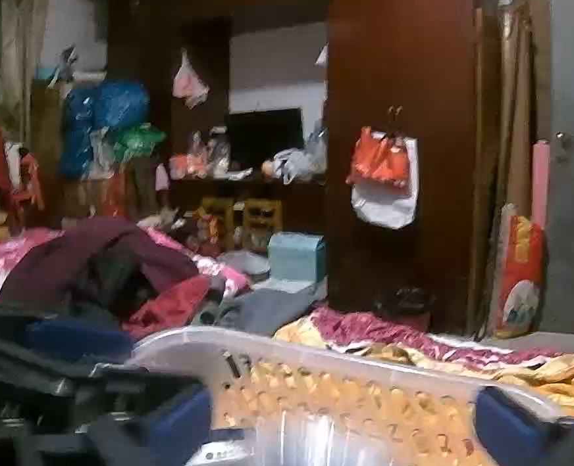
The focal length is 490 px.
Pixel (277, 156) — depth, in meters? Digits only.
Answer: 2.87
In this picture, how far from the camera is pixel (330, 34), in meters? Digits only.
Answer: 2.44
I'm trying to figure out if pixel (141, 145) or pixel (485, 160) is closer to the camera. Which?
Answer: pixel (485, 160)
